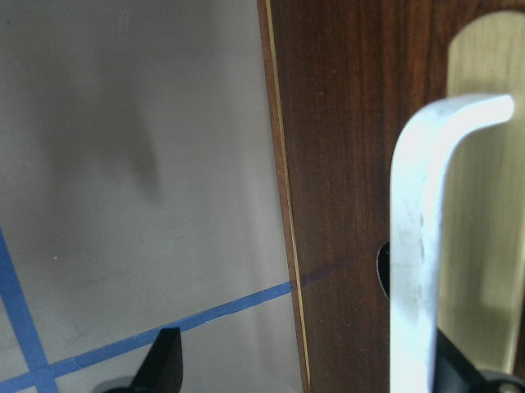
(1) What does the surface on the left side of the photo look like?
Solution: Plain grey with blue tape lines
(2) Compute the left/right, up/down and forward/back components of the move to the white bar handle at pixel (417, 245), in the hand frame. Give it in cm. Reply in plain English.
Solution: Go 3.1 cm to the right, 5.0 cm up and 4.8 cm back.
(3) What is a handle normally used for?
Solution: It is gripped by hand to pull, open or move the thing it is attached to.
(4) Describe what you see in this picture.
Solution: A close-up shows a white curved handle in front of a dark brown wood-grain panel, beside a grey surface marked with blue lines, with dark gripper parts at the bottom edge.
